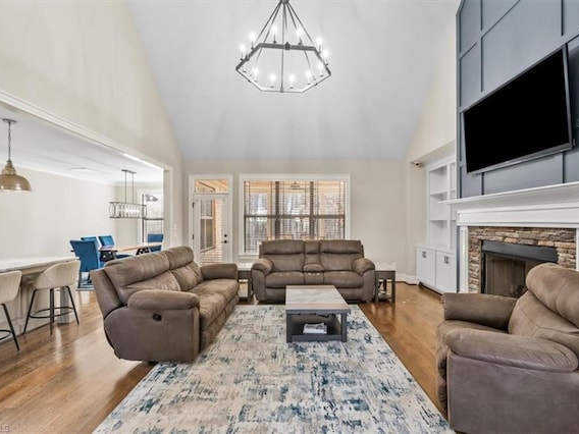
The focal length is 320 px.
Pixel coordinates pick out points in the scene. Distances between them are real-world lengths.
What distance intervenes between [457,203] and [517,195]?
1.09m

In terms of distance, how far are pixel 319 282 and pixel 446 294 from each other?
2.44 m

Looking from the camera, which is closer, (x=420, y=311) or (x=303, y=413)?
(x=303, y=413)

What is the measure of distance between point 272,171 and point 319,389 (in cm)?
502

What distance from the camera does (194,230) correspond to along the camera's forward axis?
683 centimetres

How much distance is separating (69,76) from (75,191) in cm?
562

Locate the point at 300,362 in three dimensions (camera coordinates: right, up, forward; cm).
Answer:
(10, -130, 287)

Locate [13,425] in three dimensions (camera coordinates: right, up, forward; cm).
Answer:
(-177, -134, 206)

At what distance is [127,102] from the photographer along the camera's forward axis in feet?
14.7

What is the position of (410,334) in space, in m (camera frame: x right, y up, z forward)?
(1.35, -1.32, 3.57)

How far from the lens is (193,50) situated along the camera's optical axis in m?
4.91

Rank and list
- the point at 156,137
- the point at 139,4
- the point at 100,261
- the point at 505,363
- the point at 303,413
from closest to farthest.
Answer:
the point at 505,363
the point at 303,413
the point at 139,4
the point at 156,137
the point at 100,261

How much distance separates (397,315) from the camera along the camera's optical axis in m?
4.28

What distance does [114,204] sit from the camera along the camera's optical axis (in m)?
7.14

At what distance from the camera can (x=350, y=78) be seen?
206 inches

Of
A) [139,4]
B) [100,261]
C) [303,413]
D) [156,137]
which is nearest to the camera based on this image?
[303,413]

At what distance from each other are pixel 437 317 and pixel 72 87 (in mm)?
5093

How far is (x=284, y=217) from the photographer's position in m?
6.98

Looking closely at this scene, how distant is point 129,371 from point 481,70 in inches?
191

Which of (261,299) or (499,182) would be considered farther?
(261,299)

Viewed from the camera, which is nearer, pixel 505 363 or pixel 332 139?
pixel 505 363

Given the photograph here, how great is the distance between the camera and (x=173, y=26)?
15.3 ft

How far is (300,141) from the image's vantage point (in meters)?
6.39
